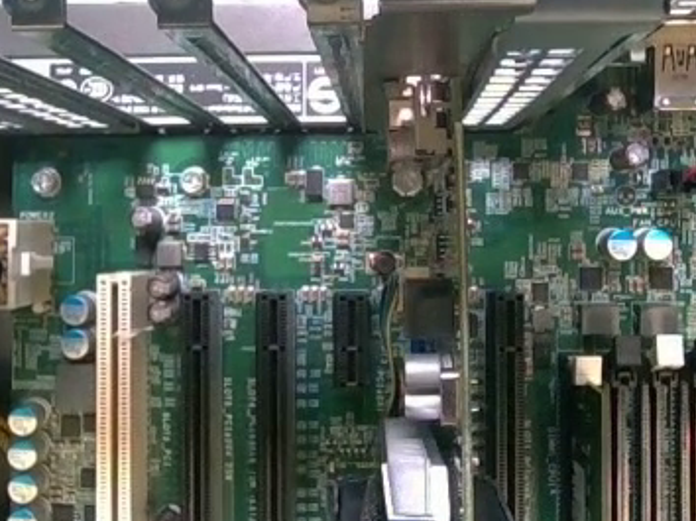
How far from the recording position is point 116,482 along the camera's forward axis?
0.20m

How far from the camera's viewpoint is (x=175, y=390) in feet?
0.71

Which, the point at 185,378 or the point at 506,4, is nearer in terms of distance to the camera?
the point at 506,4

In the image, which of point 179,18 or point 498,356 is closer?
point 179,18

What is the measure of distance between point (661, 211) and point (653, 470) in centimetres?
6.9

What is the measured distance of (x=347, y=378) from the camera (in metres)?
0.21

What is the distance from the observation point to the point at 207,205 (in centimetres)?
21.5

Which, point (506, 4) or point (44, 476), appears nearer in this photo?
point (506, 4)

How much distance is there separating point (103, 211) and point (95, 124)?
0.03 m

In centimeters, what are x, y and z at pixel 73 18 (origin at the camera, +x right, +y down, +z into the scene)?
(-3.8, -3.4, 10.7)

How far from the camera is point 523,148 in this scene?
20.9 centimetres

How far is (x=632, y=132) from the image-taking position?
0.21 m

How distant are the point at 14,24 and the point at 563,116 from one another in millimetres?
147

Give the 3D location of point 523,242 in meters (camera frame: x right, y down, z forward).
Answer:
(0.048, -0.005, 0.210)

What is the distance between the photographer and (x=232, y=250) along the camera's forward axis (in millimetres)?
215

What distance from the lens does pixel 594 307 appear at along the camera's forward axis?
208 mm

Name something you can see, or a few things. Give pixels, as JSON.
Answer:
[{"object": "gpu", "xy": [415, 380]}]

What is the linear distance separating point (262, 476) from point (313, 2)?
14.8cm
